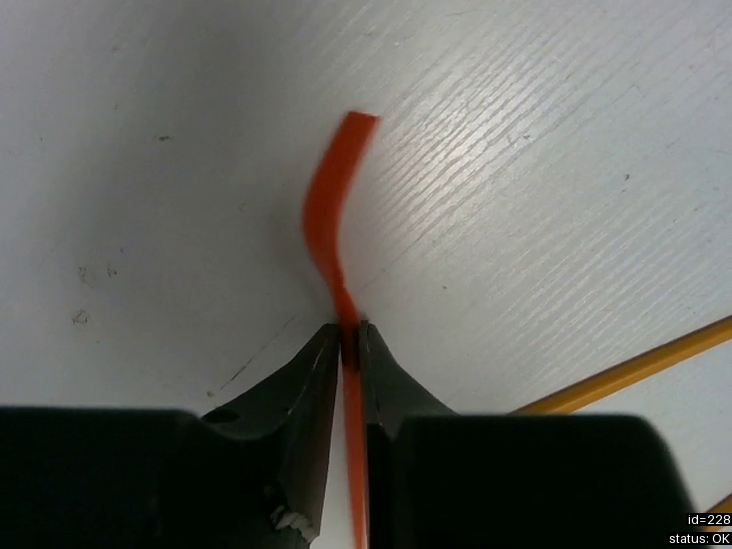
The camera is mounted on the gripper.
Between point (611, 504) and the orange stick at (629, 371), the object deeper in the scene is the orange stick at (629, 371).
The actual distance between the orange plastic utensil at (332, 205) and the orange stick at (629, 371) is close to twelve centimetres.
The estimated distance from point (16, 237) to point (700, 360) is twenty-three centimetres.
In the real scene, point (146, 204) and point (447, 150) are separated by nine centimetres, point to point.
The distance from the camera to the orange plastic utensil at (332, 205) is thirteen centimetres.
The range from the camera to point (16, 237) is thirteen centimetres.
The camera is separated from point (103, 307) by fourteen centimetres.
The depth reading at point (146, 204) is thirteen centimetres.
